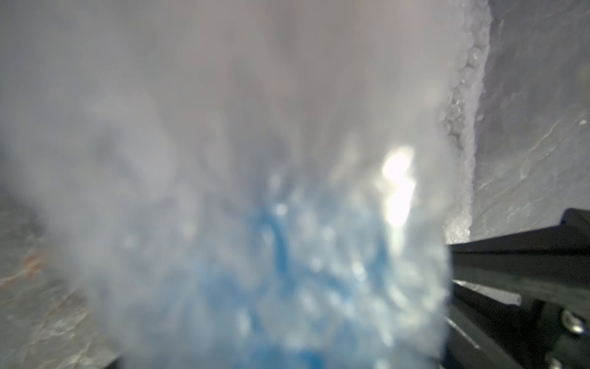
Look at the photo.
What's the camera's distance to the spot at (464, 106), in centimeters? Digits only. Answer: 14.2
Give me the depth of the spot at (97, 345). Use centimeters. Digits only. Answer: 10.0
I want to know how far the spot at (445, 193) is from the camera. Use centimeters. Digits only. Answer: 15.8
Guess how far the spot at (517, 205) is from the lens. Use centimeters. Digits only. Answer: 19.9
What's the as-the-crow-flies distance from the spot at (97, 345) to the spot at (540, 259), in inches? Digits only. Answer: 7.6
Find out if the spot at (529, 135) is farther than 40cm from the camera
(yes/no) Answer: No.
